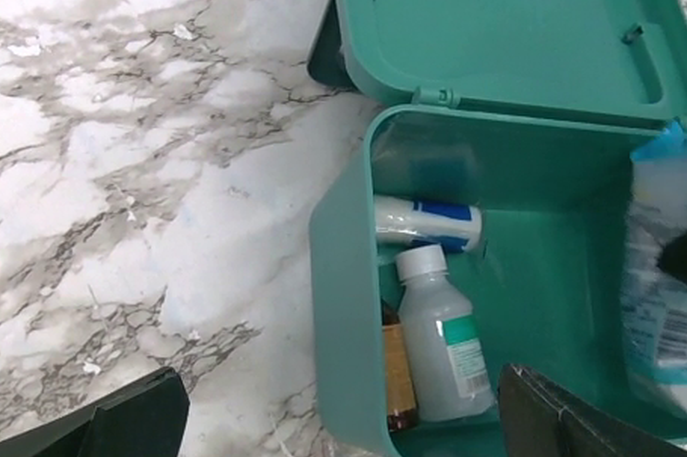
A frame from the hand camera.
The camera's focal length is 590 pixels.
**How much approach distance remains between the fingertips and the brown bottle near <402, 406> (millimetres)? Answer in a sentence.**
Along where the gripper points, the separation between its tips and the brown bottle near <402, 406> is 81 millimetres.

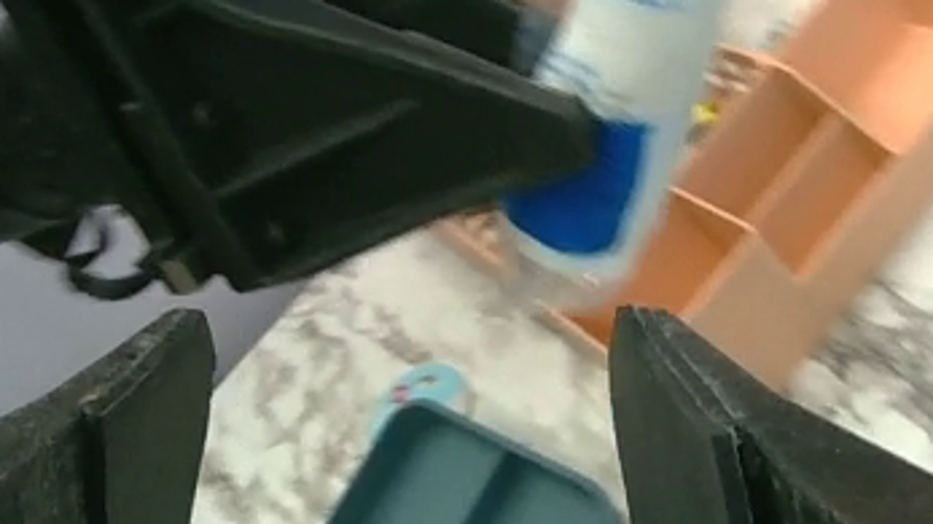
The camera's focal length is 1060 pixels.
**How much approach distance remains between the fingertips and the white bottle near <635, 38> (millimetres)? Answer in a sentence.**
Along where the gripper points, the separation between its tips and the white bottle near <635, 38> is 56 millimetres.

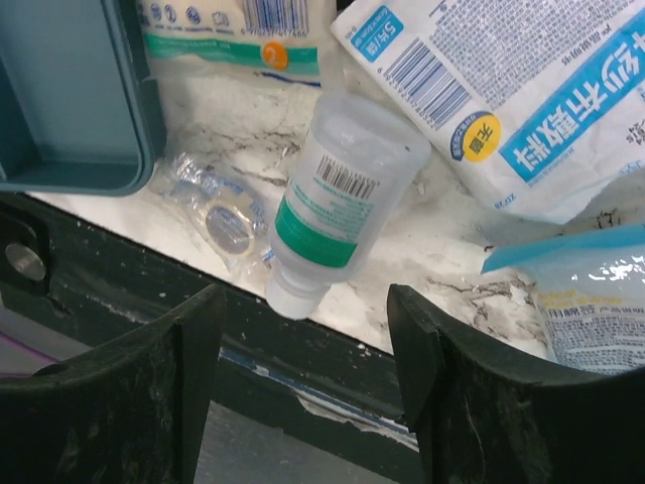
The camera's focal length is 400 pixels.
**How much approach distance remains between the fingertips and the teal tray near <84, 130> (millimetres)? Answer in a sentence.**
Along where the gripper points, the separation between its tips and the teal tray near <84, 130> is 88 millimetres.

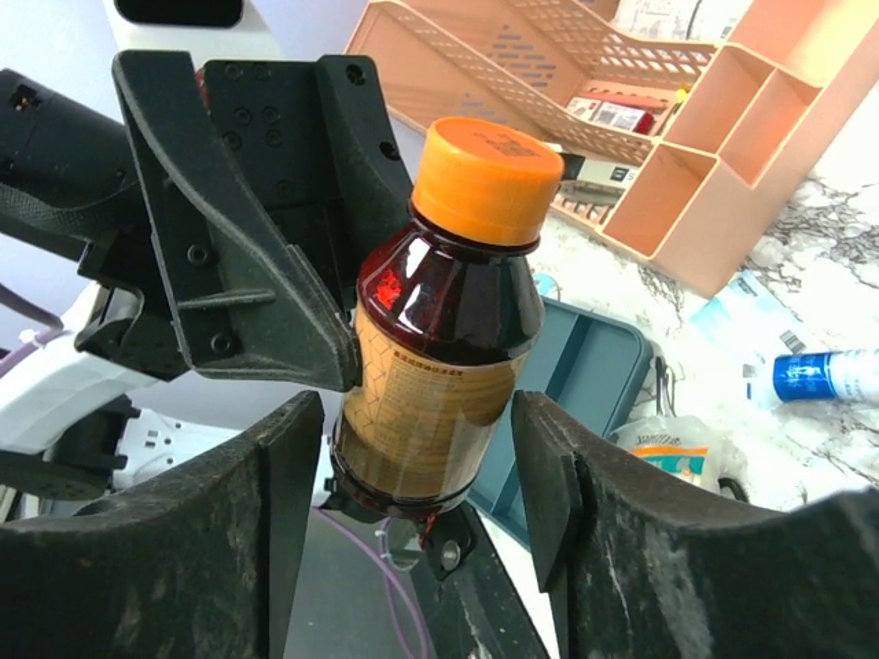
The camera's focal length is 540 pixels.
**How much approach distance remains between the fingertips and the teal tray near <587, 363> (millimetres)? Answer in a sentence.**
Along where the gripper points, the separation between its tips and the teal tray near <587, 363> is 217 millimetres.

